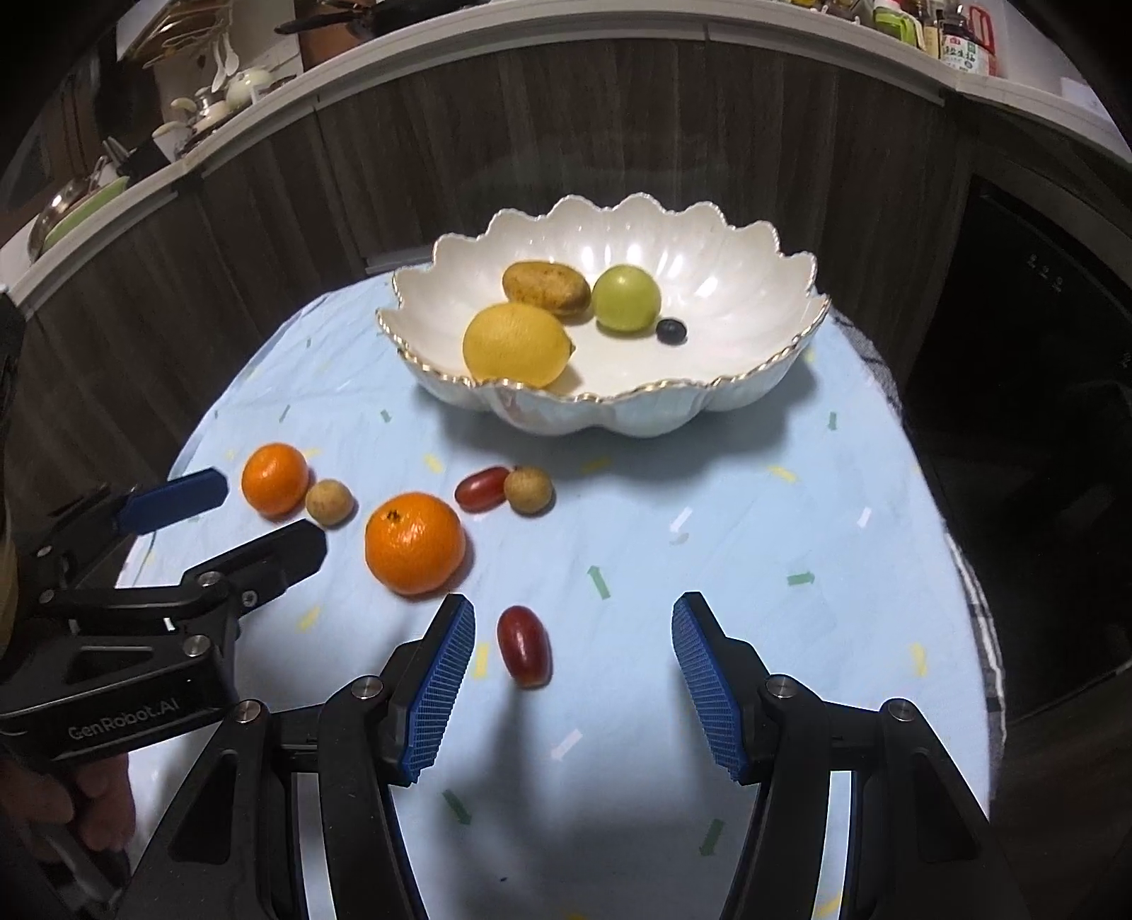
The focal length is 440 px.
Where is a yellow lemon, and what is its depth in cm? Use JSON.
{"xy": [521, 343], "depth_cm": 22.1}
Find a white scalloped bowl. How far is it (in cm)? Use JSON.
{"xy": [748, 305], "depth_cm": 27.3}
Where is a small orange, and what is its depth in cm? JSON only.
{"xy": [414, 538], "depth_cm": 17.1}
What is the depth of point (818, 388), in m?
0.24
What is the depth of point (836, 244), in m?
0.49
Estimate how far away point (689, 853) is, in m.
0.11
